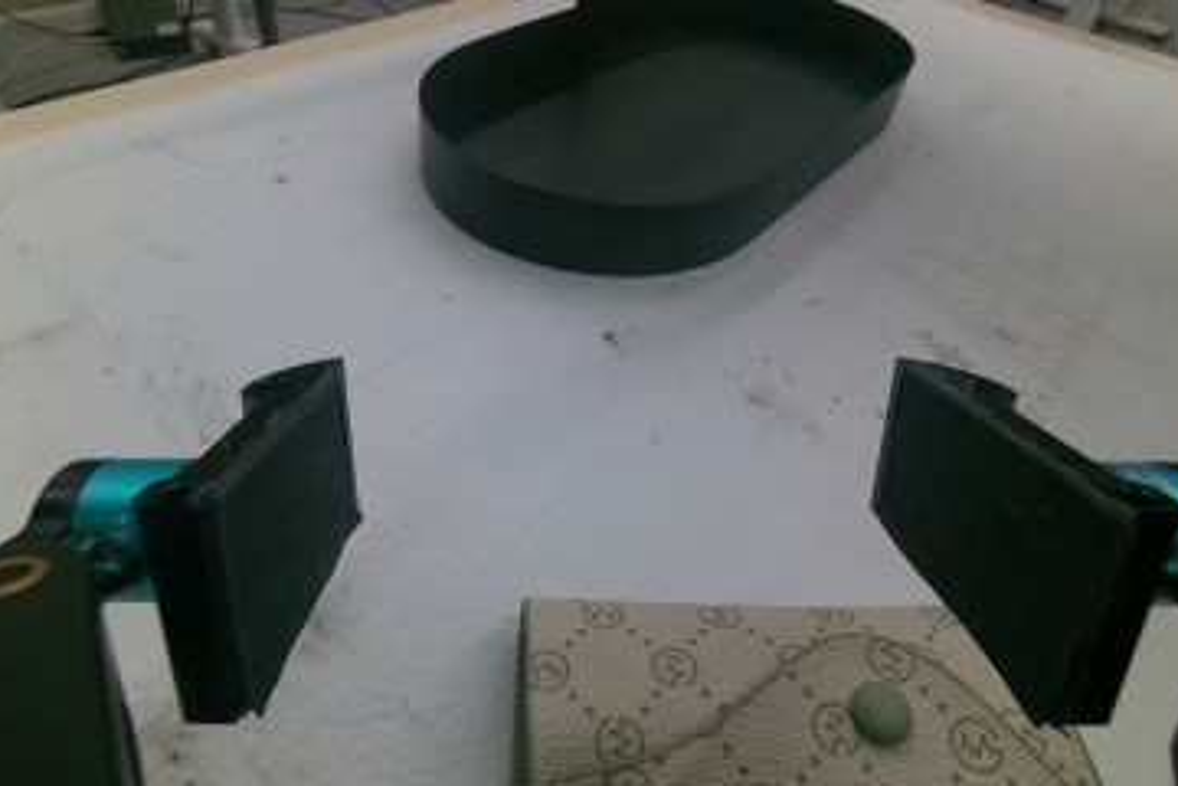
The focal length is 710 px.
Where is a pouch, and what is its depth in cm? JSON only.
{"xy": [777, 702], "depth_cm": 12.6}
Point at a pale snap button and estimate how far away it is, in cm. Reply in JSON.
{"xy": [878, 715], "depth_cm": 12.4}
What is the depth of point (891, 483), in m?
0.103
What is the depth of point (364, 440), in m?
0.202
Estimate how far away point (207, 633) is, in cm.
6.8
